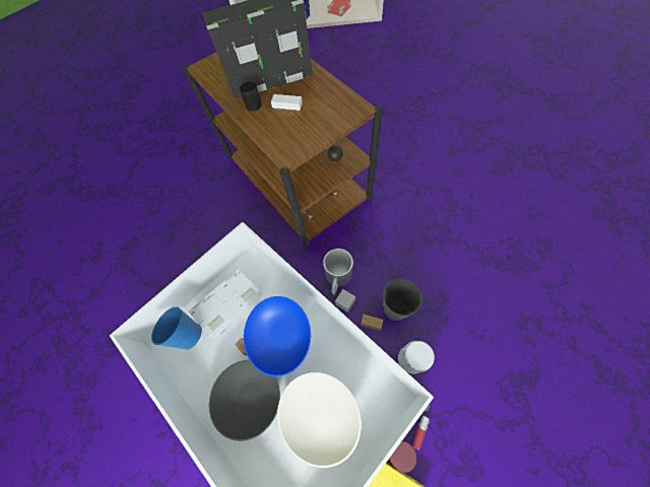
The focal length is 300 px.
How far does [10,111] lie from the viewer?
1264 mm

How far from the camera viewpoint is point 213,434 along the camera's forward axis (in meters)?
0.70

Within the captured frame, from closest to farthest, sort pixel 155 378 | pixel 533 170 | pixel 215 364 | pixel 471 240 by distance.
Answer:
pixel 155 378
pixel 215 364
pixel 471 240
pixel 533 170

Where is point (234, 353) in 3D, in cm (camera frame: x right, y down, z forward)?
(-23.1, 28.1, 77.6)

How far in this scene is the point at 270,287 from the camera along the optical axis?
2.776 feet

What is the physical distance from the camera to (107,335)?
823 millimetres

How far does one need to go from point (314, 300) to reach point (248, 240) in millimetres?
256

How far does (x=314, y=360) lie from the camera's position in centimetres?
75.5

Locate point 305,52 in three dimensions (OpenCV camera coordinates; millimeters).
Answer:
(-43, -420, 668)

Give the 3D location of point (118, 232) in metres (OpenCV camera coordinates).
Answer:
(-0.654, -0.034, 0.964)

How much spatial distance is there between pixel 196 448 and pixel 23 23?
7.286 ft

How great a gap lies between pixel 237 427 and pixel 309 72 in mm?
830

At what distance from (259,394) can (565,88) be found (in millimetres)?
1427

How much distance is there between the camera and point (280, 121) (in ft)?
2.18

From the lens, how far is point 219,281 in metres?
0.86

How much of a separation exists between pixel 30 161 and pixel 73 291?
2.029 ft

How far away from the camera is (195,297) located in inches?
33.40

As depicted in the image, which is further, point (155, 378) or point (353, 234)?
point (353, 234)

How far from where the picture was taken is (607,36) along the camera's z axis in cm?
121.0

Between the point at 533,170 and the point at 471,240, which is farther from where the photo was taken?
the point at 533,170

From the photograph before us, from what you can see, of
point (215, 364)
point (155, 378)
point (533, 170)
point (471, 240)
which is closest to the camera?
point (155, 378)

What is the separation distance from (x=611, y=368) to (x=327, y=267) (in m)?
0.71

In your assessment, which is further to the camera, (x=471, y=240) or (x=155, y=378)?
(x=471, y=240)
